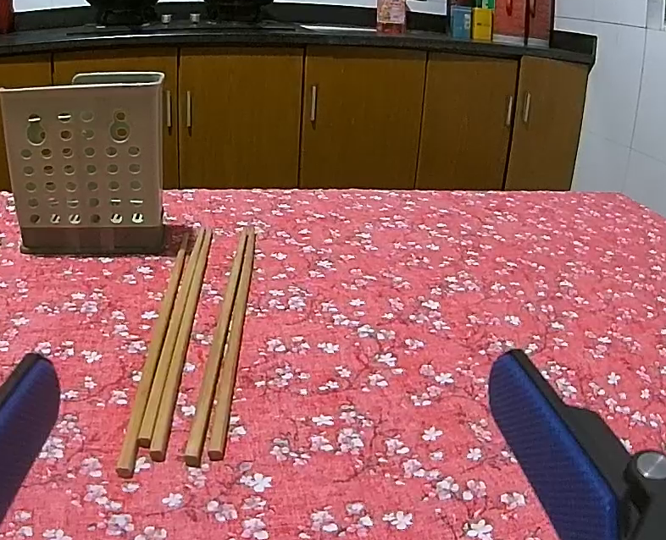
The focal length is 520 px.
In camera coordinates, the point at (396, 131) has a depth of 166.8 cm.
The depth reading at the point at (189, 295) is 35.3 cm.
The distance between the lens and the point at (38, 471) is 20.5 cm.
